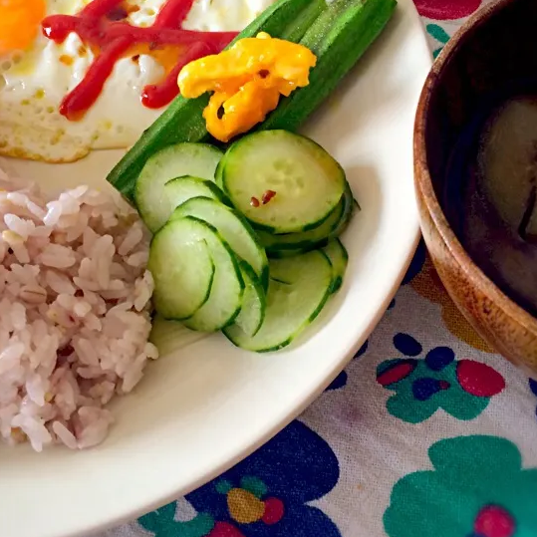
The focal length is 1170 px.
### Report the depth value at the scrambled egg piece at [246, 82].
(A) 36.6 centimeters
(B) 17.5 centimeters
A

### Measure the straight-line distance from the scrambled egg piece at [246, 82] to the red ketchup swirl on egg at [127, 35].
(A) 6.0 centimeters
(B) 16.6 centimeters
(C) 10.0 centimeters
A

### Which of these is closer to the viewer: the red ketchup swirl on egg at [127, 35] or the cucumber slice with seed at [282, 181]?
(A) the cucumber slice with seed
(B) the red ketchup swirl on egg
A

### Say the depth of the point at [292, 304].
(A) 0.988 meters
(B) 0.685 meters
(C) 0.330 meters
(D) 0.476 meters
C

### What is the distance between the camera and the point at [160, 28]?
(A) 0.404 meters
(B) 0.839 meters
A

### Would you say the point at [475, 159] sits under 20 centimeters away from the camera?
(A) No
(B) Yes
A

